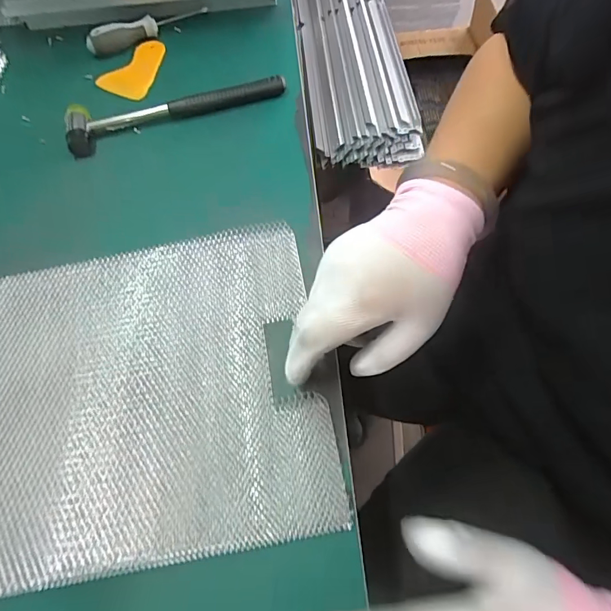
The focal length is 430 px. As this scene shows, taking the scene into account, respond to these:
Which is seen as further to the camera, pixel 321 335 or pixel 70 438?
pixel 70 438

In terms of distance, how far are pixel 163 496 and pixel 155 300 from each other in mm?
159

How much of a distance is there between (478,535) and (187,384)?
8.74 inches

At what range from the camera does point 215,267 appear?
1.254 feet

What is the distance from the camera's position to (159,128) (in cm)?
48.1

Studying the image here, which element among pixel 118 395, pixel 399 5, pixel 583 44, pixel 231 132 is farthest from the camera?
pixel 399 5

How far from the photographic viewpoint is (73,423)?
0.33m

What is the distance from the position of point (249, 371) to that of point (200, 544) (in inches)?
4.83

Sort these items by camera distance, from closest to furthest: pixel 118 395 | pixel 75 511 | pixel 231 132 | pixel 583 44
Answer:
pixel 583 44 → pixel 75 511 → pixel 118 395 → pixel 231 132

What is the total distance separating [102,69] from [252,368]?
17.53 inches

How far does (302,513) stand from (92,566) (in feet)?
0.46

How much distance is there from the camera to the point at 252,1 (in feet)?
1.83

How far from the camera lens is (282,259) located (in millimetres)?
386

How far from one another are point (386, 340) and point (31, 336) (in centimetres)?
29.7

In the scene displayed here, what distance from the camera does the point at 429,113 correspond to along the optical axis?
3.664ft

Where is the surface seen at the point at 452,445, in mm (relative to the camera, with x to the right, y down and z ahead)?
(154, 146, 447)

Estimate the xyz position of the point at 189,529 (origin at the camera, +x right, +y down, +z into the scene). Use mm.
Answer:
(-77, 149, 284)

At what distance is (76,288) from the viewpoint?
376 millimetres

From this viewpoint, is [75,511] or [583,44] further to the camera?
[75,511]

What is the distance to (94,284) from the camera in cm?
37.7

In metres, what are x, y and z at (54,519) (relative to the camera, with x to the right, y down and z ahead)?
(-0.172, 0.147, 0.293)

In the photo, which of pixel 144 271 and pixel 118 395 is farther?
pixel 144 271

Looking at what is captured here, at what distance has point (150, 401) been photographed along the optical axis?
0.33 m
